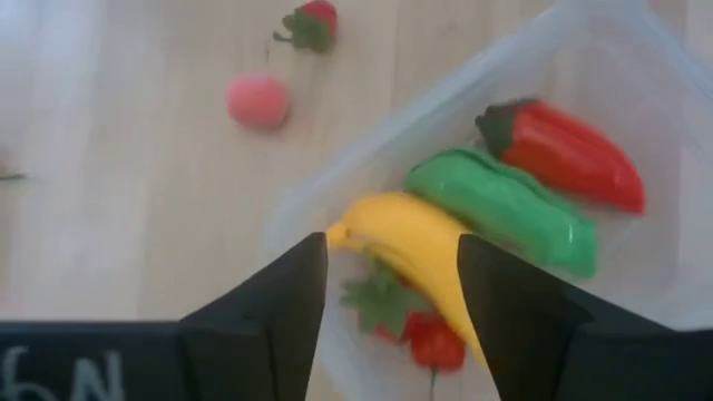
Query: Would the red pepper be narrow enough to fit between fingers spread 6 centimeters apart? Return a boolean.
Result: true
Query: Versus the red pepper, is the strawberry located at (382,299) further right or further left in the image?
Result: left
Query: With the red pepper as the fixed target, is the strawberry located at (382,299) moved down or up in the image?
Result: up
Query: Which way must the red pepper move to reach the banana, left or right?
Result: left
Query: vertically in the picture, does the banana go down or up to reach the red pepper?
Result: up
